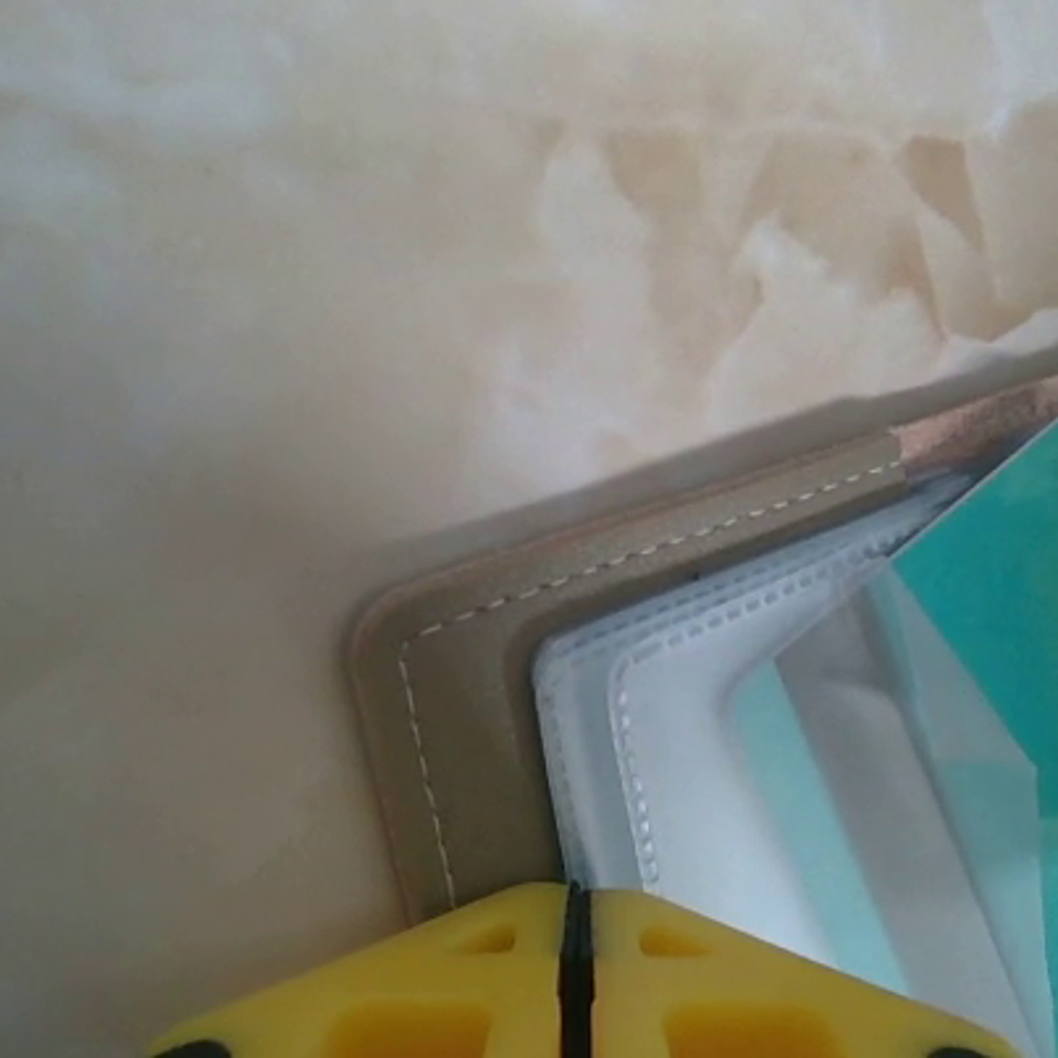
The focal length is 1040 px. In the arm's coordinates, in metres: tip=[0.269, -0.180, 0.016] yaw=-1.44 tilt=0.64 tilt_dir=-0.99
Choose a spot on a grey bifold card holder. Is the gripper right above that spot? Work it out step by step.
Grey bifold card holder: at (444, 652)
Where the gripper would land: (551, 916)
Gap right in the image ~ -0.011 m
Gap up in the image ~ 0.028 m
Image right, in the arm's axes = (cos(yaw), sin(yaw)) = (cos(-1.44), sin(-1.44)) = (0.130, -0.991)
Image up, in the arm's axes = (-sin(yaw), cos(yaw)) = (0.991, 0.130)
Move = gap right * image right + gap up * image up = -0.011 * (0.130, -0.991) + 0.028 * (0.991, 0.130) = (0.026, 0.015) m
Target = tip + move = (0.269, -0.180) + (0.026, 0.015) = (0.295, -0.165) m
Distance to move = sqrt(0.026**2 + 0.015**2) = 0.030 m
Lined up (within 0.02 m)? 0.030 >= 0.02, so no
